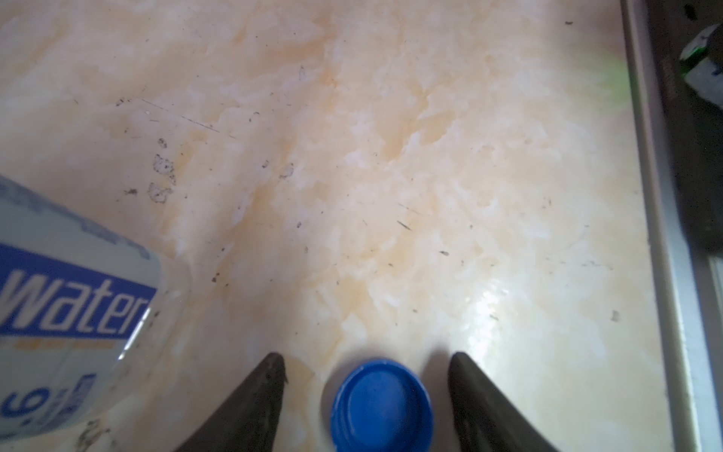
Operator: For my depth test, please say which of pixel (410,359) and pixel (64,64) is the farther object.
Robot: pixel (64,64)
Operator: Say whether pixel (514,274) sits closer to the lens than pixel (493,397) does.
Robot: no
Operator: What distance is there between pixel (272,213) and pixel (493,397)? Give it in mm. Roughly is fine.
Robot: 107
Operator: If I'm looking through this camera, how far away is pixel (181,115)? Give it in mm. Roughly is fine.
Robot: 145
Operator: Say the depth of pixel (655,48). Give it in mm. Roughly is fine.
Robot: 158
